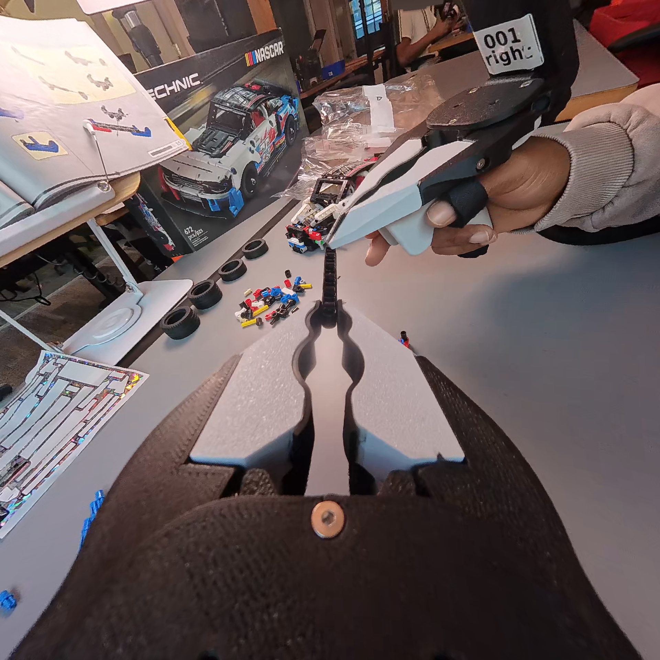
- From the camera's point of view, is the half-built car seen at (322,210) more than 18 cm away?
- Yes
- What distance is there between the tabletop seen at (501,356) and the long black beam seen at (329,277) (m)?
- 0.152 m
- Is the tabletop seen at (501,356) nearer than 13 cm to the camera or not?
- No
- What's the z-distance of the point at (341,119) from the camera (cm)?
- 52.4 cm
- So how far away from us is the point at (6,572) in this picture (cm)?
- 20.4 cm
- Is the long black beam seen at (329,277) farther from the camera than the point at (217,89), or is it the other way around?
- The point at (217,89)
